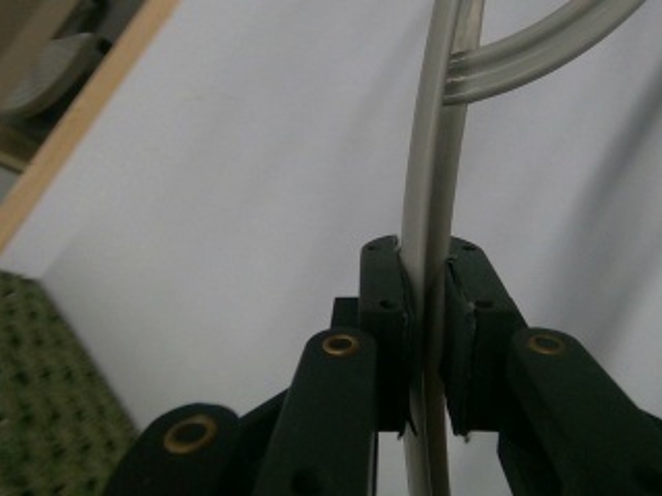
* **point <253, 387> or point <551, 308> in front:** point <551, 308>
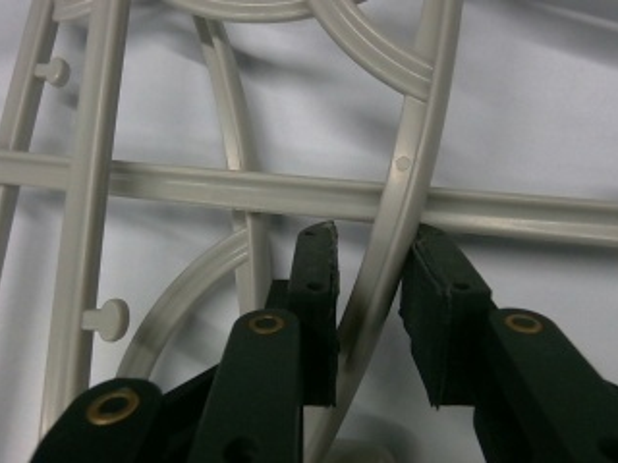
* **point <398, 66> or point <31, 257> in front:** point <398, 66>
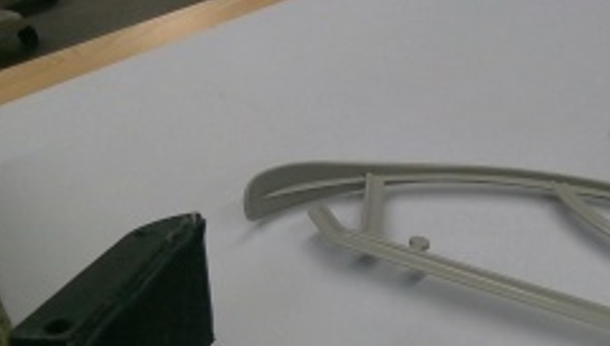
* **point <430, 19> or point <130, 344> in front:** point <130, 344>
